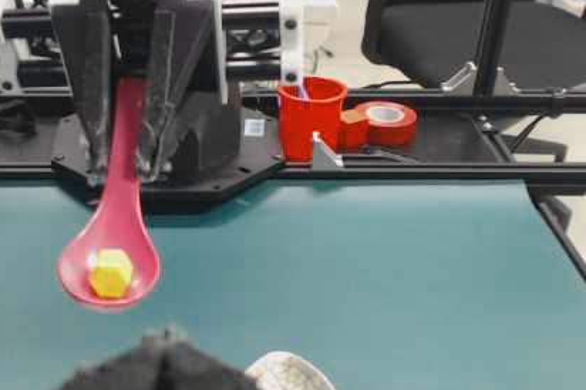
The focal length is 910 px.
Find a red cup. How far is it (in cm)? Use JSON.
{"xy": [316, 113], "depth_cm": 83.3}
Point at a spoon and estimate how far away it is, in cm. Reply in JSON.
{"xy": [117, 224], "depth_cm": 30.1}
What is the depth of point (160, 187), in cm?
75.5
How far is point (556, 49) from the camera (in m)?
1.814
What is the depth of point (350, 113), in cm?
89.2
